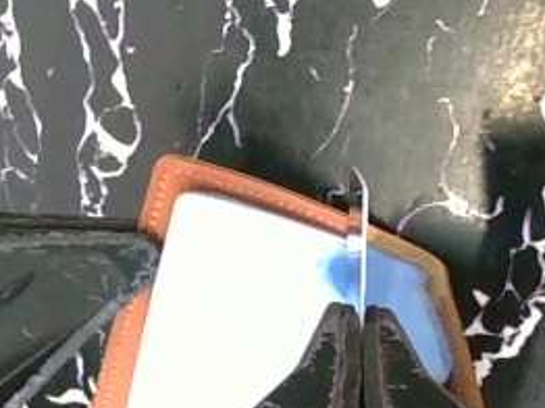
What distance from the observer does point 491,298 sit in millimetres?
210

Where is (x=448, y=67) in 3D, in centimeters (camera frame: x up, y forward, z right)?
(3.5, 20.5, 4.5)

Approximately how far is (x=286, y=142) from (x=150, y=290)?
5.8 cm

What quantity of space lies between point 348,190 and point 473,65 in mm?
51

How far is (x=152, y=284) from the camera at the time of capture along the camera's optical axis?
0.239 meters

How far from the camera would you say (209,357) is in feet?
0.751

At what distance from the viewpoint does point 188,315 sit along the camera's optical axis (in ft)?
0.755

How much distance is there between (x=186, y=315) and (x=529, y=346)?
94mm

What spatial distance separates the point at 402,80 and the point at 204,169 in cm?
5.9

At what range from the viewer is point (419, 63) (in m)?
0.209

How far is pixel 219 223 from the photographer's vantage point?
0.222m

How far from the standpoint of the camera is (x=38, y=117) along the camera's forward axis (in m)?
0.300

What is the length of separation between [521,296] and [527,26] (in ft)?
0.224

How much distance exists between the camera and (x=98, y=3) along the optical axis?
0.272m

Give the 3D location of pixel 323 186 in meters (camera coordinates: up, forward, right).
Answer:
(0.005, 0.234, 0.015)

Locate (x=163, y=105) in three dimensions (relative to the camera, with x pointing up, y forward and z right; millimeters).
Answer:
(31, 264, -34)

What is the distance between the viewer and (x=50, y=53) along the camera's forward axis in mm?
289

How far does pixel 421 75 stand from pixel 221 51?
66mm
